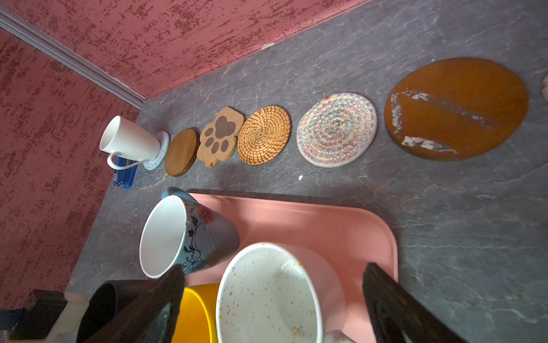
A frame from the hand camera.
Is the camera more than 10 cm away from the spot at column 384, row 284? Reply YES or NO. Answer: NO
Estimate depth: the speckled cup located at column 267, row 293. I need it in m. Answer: 0.213 m
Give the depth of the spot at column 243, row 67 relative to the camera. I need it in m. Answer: 0.442 m
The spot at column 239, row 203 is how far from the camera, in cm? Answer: 30.4 cm
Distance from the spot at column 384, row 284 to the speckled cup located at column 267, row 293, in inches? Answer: 6.7 in
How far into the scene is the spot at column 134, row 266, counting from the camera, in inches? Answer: 15.8 in
